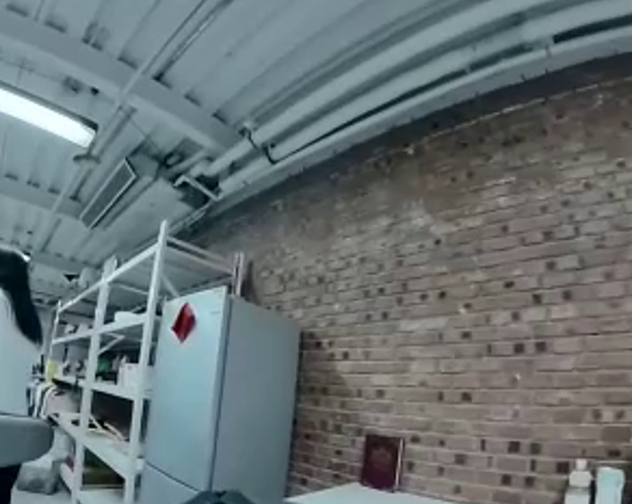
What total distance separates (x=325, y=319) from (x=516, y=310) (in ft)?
2.825

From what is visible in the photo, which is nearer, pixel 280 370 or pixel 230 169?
pixel 280 370

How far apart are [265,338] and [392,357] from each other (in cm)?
56.7

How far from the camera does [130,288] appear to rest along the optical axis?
219.7 cm

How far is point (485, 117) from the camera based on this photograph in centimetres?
154.4

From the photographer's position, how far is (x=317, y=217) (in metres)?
1.968

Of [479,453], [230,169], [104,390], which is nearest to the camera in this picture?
[479,453]

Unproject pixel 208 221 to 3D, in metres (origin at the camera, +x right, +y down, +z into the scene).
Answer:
(-0.893, -0.282, 2.714)

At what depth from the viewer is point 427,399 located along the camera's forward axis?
48.73 inches

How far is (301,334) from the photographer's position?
1.717m

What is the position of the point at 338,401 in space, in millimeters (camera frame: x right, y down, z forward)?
(131, 684, 1444)

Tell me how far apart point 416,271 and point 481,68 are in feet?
3.190

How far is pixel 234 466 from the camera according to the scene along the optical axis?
3.611ft

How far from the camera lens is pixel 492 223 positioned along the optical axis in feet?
4.481

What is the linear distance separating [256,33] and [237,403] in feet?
6.119

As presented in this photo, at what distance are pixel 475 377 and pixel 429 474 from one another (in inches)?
16.09

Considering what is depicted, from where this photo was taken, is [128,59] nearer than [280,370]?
No

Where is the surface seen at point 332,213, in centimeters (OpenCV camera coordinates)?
(9.2, -21.8, 190.4)

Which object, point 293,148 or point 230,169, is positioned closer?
point 293,148

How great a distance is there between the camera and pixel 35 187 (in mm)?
2562

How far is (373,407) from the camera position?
4.403ft

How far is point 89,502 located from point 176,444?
3.914 ft

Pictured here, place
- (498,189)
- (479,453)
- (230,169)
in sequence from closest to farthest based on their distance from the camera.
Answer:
(479,453)
(498,189)
(230,169)
